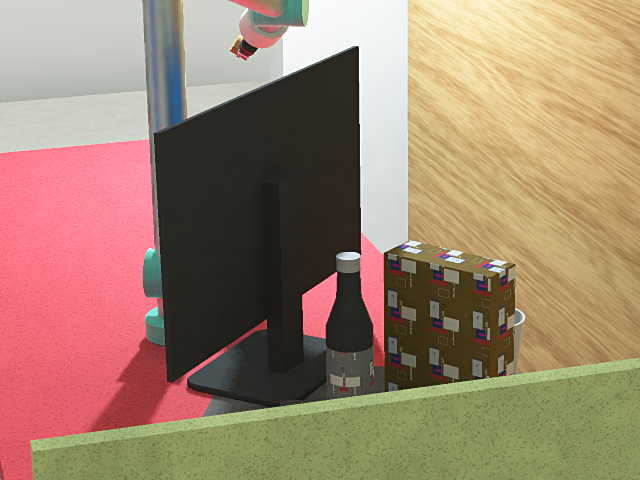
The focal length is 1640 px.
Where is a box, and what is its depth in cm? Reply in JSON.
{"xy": [446, 317], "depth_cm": 207.9}
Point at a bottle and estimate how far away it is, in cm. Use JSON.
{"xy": [349, 335], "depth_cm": 201.9}
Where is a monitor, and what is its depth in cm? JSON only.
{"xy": [258, 229], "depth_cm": 216.2}
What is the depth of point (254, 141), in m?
2.120
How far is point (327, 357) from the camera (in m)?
2.049
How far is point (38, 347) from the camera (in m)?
2.360
